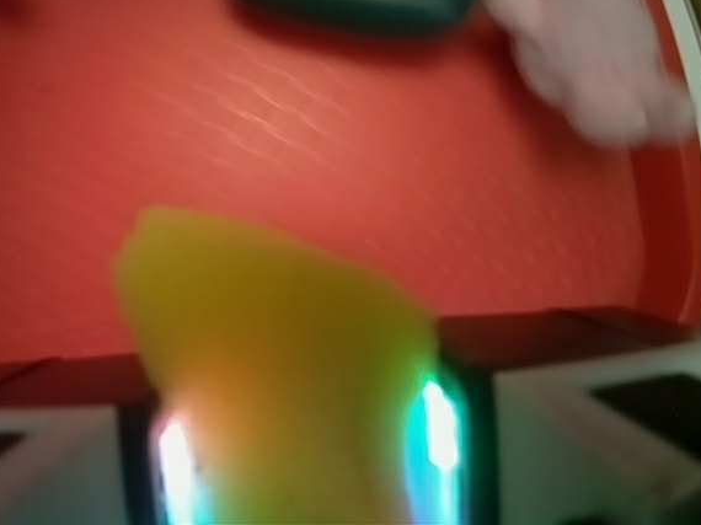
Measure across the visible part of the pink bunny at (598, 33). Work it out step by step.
True size ≈ 3.8 cm
Edge pixels: (519, 68), (647, 12)
Apparent size = √((647 − 519)² + (68 − 12)²) = 140 px
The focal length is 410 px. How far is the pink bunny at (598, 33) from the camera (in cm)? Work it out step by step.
Distance from the camera = focal length × true size ÷ apparent size = 410 × 3.8 ÷ 140 = 11.1 cm
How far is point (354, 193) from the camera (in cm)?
13.3
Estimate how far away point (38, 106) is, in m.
0.126
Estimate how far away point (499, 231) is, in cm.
13.5
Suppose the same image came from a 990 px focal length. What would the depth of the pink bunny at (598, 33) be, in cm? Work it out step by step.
Distance from the camera = focal length × true size ÷ apparent size = 990 × 3.8 ÷ 140 = 26.9 cm
